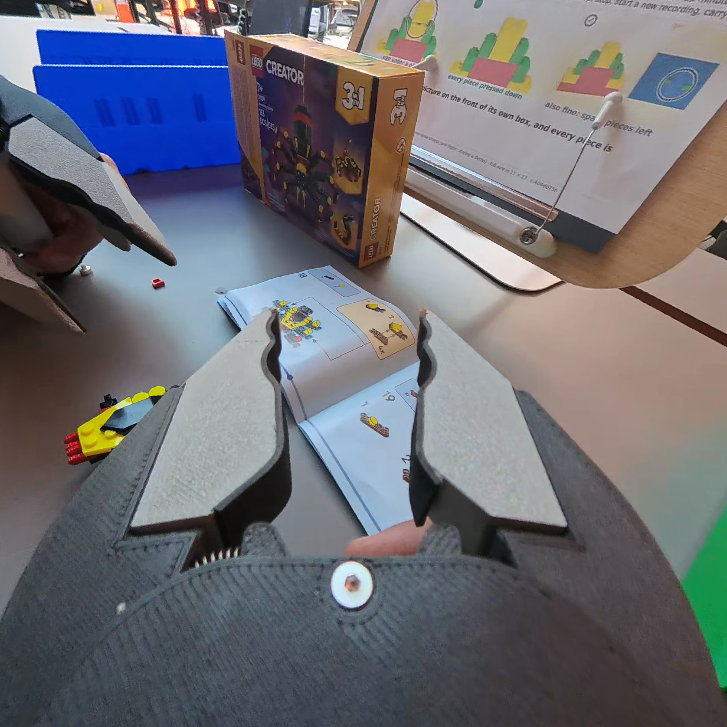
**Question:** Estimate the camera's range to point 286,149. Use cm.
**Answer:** Roughly 30.0 cm from the viewpoint.

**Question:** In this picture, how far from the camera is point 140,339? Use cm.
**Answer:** I'd estimate 22.9 cm.

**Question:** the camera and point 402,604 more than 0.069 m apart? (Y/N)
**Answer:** N.

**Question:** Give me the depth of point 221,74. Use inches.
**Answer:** Around 13.9 in.

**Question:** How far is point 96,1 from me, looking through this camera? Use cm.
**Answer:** Estimated at 423.6 cm.

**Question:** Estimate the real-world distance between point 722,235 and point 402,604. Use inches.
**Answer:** Close to 88.4 in.

